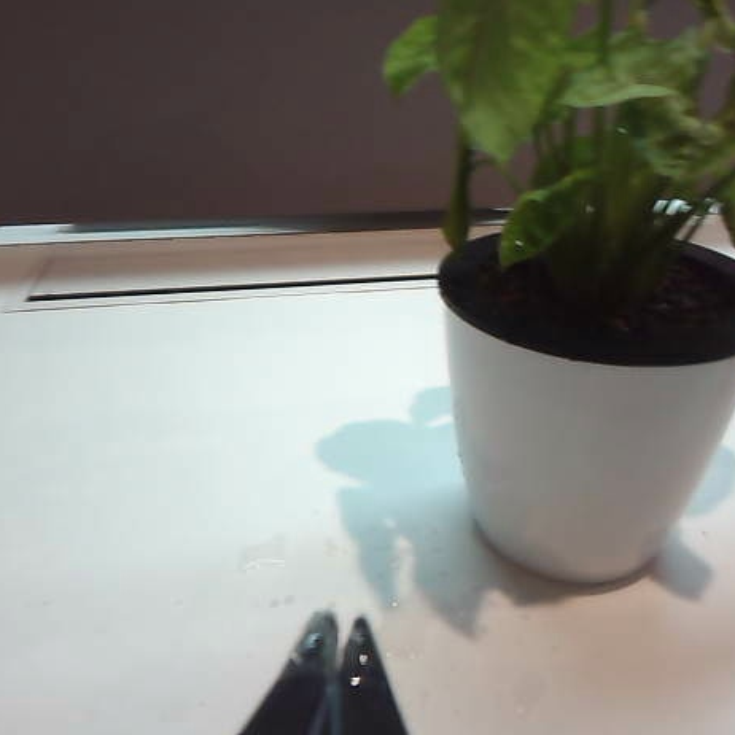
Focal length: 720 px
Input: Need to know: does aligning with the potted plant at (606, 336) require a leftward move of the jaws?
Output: No
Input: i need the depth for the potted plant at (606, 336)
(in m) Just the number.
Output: 0.249
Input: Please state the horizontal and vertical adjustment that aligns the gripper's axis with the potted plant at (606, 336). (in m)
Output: right 0.075; down 0.036
